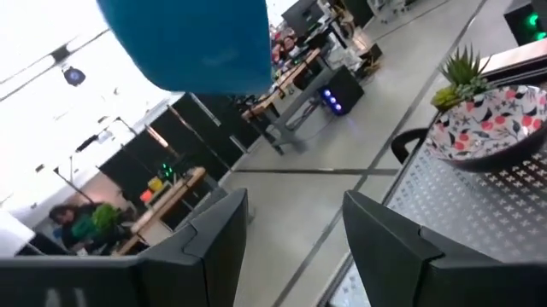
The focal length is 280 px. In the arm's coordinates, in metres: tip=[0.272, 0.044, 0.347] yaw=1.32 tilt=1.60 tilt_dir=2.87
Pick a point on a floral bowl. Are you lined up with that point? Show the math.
Floral bowl: at (487, 135)
Where the gripper would land, going straight down: below the picture
Gap right in the picture ~ 0.181 m
Gap up in the picture ~ 0.224 m
Picture right, in the arm's axes = (cos(yaw), sin(yaw)) = (cos(1.32), sin(1.32)) = (0.248, 0.969)
Picture up, in the arm's axes = (-sin(yaw), cos(yaw)) = (-0.969, 0.248)
Move = gap right * picture right + gap up * picture up = 0.181 * (0.248, 0.969) + 0.224 * (-0.969, 0.248) = (-0.172, 0.231) m
Goal = tip + move = (0.272, 0.044) + (-0.172, 0.231) = (0.100, 0.275) m
Distance to move = sqrt((-0.172)**2 + 0.231**2) = 0.288 m
Lined up (within 0.02 m)? 0.288 >= 0.02, so no
